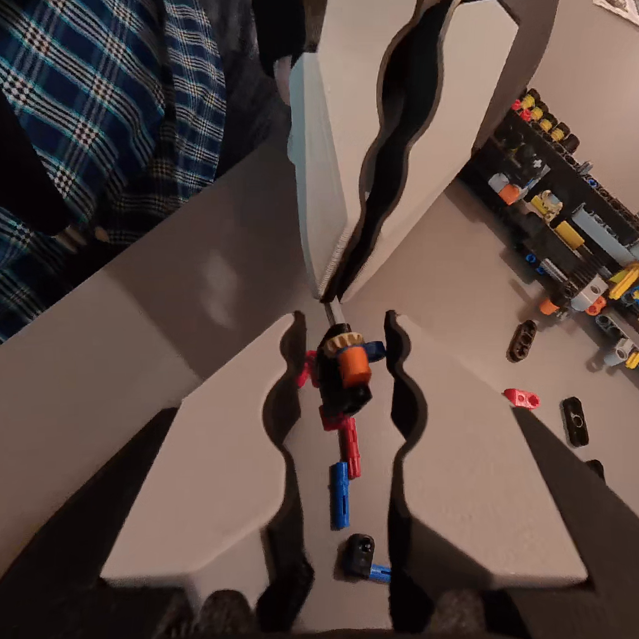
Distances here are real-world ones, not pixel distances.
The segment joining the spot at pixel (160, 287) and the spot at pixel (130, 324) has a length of 1.9 cm.
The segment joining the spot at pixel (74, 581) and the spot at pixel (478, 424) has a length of 7.1 cm.
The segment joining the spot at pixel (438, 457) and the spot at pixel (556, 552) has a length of 2.4 cm.
